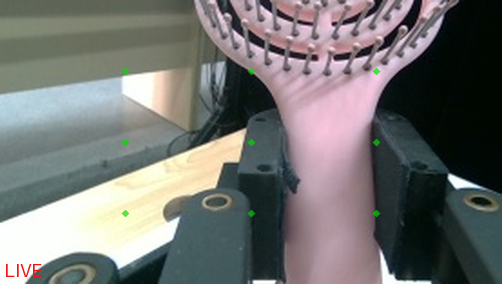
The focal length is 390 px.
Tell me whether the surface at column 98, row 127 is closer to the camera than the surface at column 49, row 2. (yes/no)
no
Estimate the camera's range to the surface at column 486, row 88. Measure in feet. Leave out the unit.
1.8
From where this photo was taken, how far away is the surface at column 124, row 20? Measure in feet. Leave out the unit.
4.8
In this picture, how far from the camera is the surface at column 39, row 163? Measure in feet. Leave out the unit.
5.2
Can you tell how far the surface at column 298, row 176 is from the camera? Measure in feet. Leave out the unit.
0.3
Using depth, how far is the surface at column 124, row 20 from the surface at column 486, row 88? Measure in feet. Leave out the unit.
4.1
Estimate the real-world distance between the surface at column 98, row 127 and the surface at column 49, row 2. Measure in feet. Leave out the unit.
2.3
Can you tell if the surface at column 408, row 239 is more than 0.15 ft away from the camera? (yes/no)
yes
